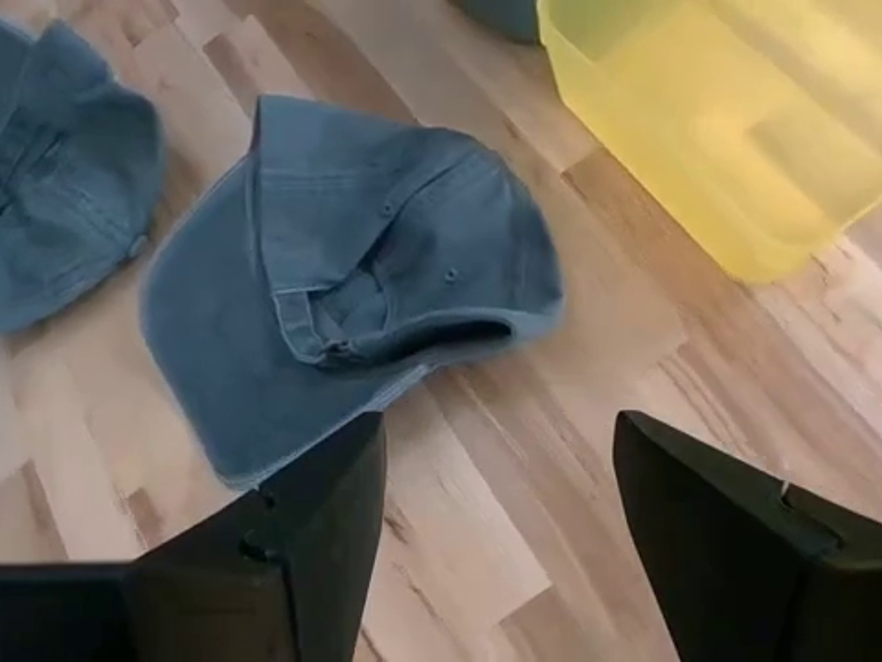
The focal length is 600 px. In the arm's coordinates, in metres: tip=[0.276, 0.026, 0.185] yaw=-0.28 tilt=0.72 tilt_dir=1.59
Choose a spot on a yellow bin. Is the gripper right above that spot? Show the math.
Yellow bin: at (776, 107)
Going straight down, the gripper lands at: (578, 495)
Gap right in the image ≈ 0.122 m
Gap up in the image ≈ 0.208 m
Image right, in the arm's axes = (cos(yaw), sin(yaw)) = (cos(-0.28), sin(-0.28)) = (0.961, -0.276)
Image up, in the arm's axes = (-sin(yaw), cos(yaw)) = (0.276, 0.961)
Move = gap right × image right + gap up × image up = 0.122 × (0.961, -0.276) + 0.208 × (0.276, 0.961) = (0.175, 0.166) m
Target = tip + move = (0.276, 0.026) + (0.175, 0.166) = (0.451, 0.192) m
Length of the move = √(0.175² + 0.166²) = 0.241 m
Lined up (within 0.02 m)? 0.241 ≥ 0.02, so no
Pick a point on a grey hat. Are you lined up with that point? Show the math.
Grey hat: at (355, 269)
Going straight down, the gripper lands at: (578, 495)
Gap right in the image ≈ -0.117 m
Gap up in the image ≈ 0.127 m
Image right, in the arm's axes = (cos(yaw), sin(yaw)) = (cos(-0.28), sin(-0.28)) = (0.961, -0.276)
Image up, in the arm's axes = (-sin(yaw), cos(yaw)) = (0.276, 0.961)
Move = gap right × image right + gap up × image up = -0.117 × (0.961, -0.276) + 0.127 × (0.276, 0.961) = (-0.077, 0.154) m
Target = tip + move = (0.276, 0.026) + (-0.077, 0.154) = (0.199, 0.180) m
Length of the move = √((-0.077)² + 0.154²) = 0.172 m
Lined up (within 0.02 m)? 0.172 ≥ 0.02, so no
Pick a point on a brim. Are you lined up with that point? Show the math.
Brim: at (265, 403)
Going straight down, the gripper lands at: (578, 495)
Gap right in the image ≈ -0.163 m
Gap up in the image ≈ 0.050 m
Image right, in the arm's axes = (cos(yaw), sin(yaw)) = (cos(-0.28), sin(-0.28)) = (0.961, -0.276)
Image up, in the arm's axes = (-sin(yaw), cos(yaw)) = (0.276, 0.961)
Move = gap right × image right + gap up × image up = -0.163 × (0.961, -0.276) + 0.050 × (0.276, 0.961) = (-0.143, 0.093) m
Target = tip + move = (0.276, 0.026) + (-0.143, 0.093) = (0.133, 0.119) m
Length of the move = √((-0.143)² + 0.093²) = 0.171 m
Lined up (within 0.02 m)? 0.171 ≥ 0.02, so no
